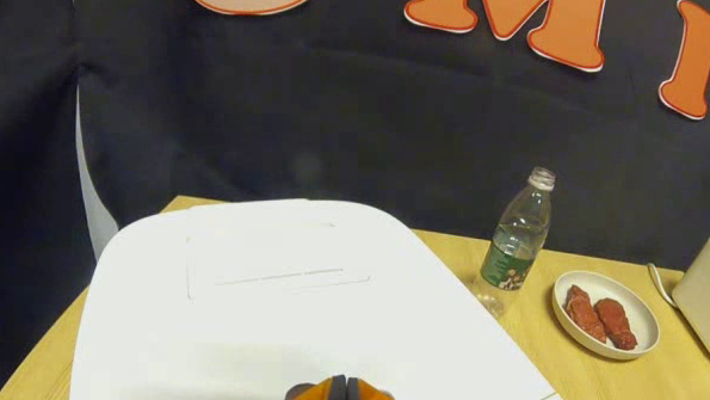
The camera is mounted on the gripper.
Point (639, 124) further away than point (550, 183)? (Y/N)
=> Y
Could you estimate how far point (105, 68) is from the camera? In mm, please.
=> Looks like 656 mm.
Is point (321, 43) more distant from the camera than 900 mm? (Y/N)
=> N
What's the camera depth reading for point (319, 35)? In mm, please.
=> Estimated at 607 mm.
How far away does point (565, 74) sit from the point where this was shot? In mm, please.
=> Point (565, 74) sits about 573 mm away.
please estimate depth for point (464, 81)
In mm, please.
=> I'd estimate 614 mm.
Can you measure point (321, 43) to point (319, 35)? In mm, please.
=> Straight line: 18 mm.
